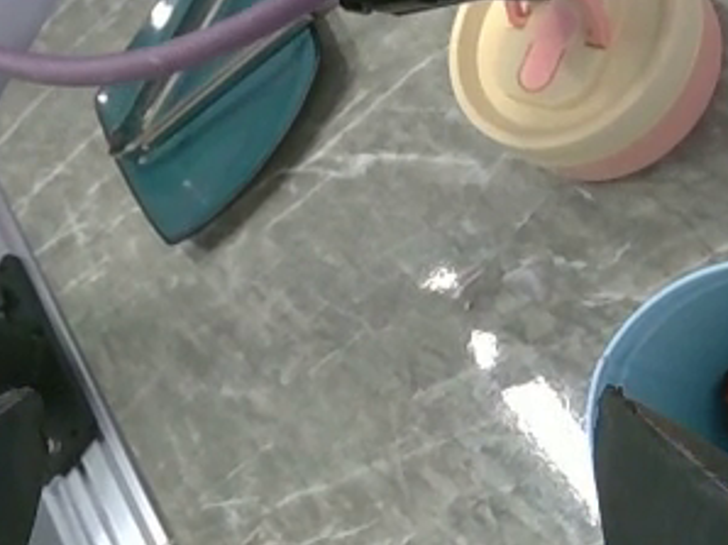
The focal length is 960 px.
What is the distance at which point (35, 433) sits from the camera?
14.5 centimetres

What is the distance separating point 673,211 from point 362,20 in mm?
246

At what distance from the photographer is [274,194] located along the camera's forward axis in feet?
2.06

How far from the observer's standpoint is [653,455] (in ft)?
0.40

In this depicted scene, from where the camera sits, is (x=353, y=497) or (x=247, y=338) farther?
(x=247, y=338)

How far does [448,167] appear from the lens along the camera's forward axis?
1.795ft

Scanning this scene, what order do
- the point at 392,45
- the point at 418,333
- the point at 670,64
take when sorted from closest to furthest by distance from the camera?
the point at 670,64
the point at 418,333
the point at 392,45

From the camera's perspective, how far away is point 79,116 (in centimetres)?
78.5

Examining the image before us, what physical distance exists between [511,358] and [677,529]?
390 mm

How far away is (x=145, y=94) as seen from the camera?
0.69m

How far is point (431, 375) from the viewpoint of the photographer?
527mm

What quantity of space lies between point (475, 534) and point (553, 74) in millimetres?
231

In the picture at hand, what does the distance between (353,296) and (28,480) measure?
0.43 m

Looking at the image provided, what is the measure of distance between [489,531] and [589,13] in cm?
25.5

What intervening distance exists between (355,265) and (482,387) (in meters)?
0.12

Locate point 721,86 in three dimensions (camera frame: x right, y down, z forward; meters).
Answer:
(0.169, -0.088, 0.458)

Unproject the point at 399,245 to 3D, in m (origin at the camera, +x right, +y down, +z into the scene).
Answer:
(0.020, -0.015, 0.558)

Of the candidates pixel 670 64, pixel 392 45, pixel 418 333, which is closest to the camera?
pixel 670 64

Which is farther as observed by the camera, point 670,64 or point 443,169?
point 443,169

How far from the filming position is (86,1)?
31.98 inches

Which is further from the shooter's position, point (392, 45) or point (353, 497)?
point (392, 45)

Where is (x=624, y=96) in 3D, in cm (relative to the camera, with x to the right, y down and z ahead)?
(11.2, -7.5, 41.6)

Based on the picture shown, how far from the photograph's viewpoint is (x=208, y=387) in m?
0.63
